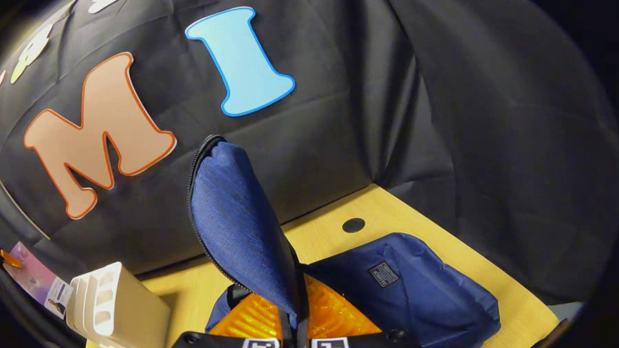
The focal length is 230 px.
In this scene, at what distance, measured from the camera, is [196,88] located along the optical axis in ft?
1.077

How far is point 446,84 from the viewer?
1.473 feet

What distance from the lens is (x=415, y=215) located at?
17.48 inches

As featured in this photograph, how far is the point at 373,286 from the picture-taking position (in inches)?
9.52

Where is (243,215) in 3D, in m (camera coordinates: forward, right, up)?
(0.088, -0.028, -0.020)

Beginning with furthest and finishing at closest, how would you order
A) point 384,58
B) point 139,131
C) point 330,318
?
point 384,58 → point 139,131 → point 330,318

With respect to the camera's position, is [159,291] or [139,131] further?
[159,291]

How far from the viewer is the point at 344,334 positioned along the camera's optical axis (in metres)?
0.067

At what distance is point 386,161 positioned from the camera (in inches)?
23.12

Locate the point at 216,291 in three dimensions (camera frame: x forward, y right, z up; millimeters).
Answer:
(416, -220, -318)

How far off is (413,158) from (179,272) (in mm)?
806

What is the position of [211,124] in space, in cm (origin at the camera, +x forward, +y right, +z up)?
(36.7, -18.0, 10.7)

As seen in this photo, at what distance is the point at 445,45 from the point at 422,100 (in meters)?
0.201

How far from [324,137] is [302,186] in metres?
0.137

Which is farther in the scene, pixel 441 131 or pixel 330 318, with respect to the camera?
pixel 441 131

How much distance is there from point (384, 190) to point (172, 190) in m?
0.535

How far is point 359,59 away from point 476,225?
24.26 inches

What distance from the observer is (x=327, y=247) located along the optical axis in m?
0.452

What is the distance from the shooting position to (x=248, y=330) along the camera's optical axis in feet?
0.219

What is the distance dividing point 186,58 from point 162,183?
0.282 m

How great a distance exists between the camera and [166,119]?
0.328 meters

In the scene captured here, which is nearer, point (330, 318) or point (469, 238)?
point (330, 318)

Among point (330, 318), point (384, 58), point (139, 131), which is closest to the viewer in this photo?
point (330, 318)
